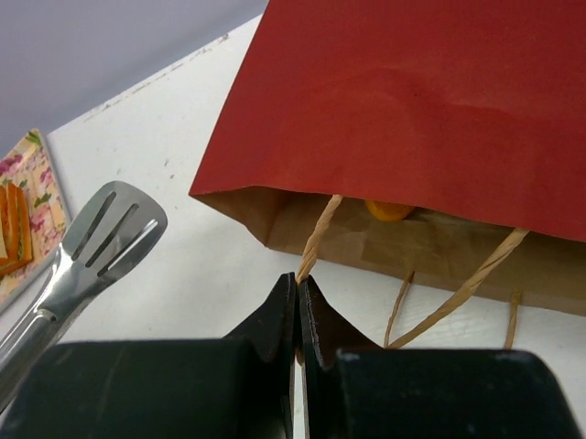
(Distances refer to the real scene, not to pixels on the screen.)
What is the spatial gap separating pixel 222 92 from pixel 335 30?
0.262 m

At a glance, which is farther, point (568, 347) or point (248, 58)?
point (248, 58)

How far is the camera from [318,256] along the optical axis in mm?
322

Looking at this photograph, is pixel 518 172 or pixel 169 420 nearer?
pixel 169 420

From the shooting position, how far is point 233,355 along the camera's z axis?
0.035 meters

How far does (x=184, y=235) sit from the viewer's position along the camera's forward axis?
0.405 m

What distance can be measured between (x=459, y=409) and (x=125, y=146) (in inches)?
22.34

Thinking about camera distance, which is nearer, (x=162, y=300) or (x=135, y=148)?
(x=162, y=300)

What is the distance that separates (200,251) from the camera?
0.386 m

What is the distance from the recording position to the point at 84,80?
57.5 cm

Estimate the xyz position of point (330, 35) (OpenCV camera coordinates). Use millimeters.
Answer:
(20, -127, 239)

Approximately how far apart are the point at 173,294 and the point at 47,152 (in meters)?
0.405

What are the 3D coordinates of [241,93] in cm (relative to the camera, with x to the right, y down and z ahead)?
(-4.2, -9.3, 25.2)

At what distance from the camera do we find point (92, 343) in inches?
1.36

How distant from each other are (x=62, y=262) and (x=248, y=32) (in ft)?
1.328

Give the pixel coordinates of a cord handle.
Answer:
(316, 238)

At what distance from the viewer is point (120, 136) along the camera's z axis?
0.531 m

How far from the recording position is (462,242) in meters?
0.273
